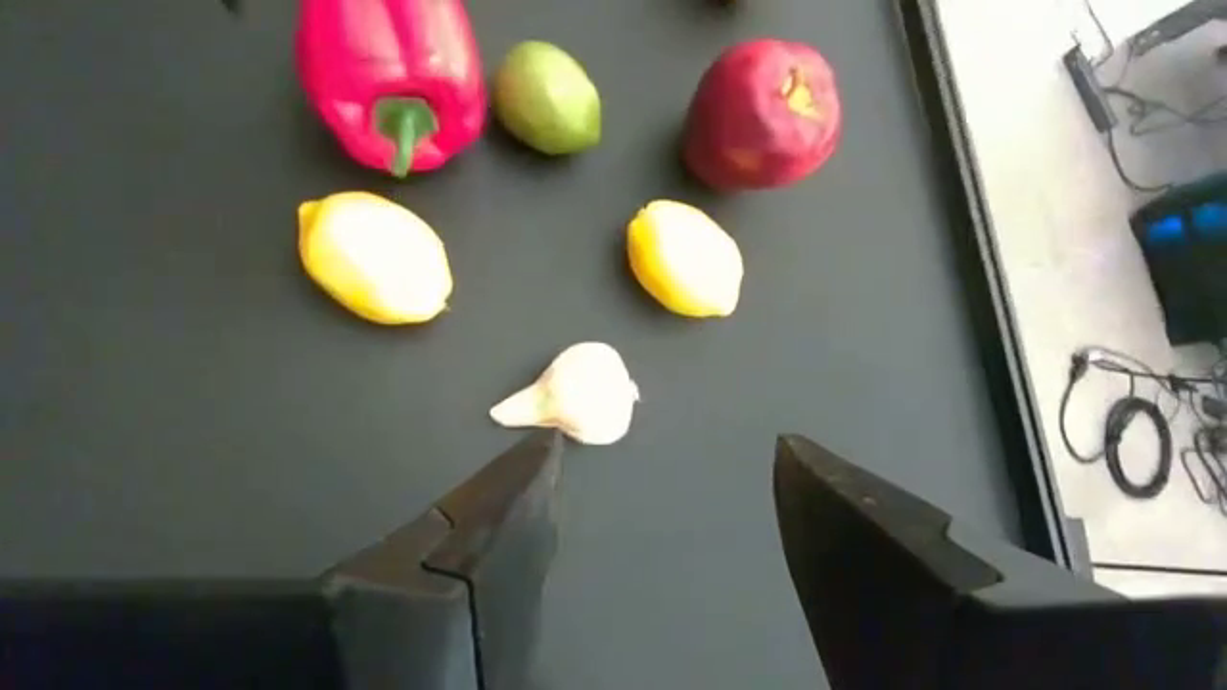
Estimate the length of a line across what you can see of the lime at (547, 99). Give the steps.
Actual span ≈ 5.3 cm
Edge pixels: (547, 43), (547, 154)
Apparent span = 154 - 43 = 111 px
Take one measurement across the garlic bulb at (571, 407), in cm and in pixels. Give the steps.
Actual span ≈ 4.3 cm
Edge pixels: (543, 371), (600, 443)
Apparent span = sqrt((600 - 543)^2 + (443 - 371)^2) = 92 px
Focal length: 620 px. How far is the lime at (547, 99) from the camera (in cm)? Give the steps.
Depth = focal length * actual span / apparent span = 620 * 5.3 / 111 = 29.6 cm
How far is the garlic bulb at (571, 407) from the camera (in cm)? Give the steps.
Depth = focal length * actual span / apparent span = 620 * 4.3 / 92 = 29.0 cm
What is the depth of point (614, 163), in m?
0.354
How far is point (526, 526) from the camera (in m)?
0.077
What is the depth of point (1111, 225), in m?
1.990
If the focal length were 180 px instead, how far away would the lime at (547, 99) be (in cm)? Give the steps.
Depth = focal length * actual span / apparent span = 180 * 5.3 / 111 = 8.6 cm
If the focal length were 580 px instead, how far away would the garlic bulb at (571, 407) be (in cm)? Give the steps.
Depth = focal length * actual span / apparent span = 580 * 4.3 / 92 = 27.1 cm
